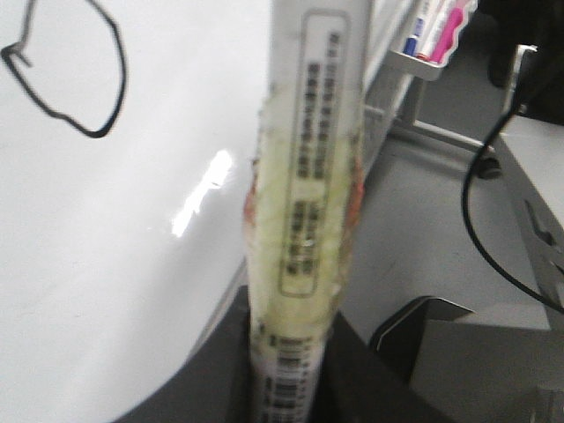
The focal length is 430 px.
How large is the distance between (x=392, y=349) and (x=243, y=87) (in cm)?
77.9

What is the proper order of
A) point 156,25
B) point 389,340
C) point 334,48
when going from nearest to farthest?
point 334,48
point 156,25
point 389,340

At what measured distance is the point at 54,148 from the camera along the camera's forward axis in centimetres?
21.9

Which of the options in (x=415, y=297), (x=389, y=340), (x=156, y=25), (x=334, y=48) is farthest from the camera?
(x=415, y=297)

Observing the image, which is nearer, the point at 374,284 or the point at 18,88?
the point at 18,88

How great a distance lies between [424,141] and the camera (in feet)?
4.08

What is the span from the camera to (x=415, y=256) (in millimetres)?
1088

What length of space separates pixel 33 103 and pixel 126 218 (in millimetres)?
72

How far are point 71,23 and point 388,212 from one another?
1.00 m

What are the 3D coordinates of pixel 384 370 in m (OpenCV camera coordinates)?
(0.018, 0.031, 0.076)

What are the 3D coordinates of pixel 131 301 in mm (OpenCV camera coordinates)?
(-79, 57, 227)

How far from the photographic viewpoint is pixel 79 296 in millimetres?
218

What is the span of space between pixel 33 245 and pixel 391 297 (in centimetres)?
93.6

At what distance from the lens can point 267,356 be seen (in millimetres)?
78

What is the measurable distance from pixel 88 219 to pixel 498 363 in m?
0.56

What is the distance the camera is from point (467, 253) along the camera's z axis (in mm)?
1090

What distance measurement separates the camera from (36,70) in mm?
219

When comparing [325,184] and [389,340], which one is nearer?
[325,184]

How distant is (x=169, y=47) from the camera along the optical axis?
250mm

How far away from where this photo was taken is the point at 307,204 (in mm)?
68

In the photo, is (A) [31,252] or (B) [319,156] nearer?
(B) [319,156]

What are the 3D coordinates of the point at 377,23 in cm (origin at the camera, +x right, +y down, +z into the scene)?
(7.2, -12.8, 33.0)

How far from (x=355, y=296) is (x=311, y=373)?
1.00 metres
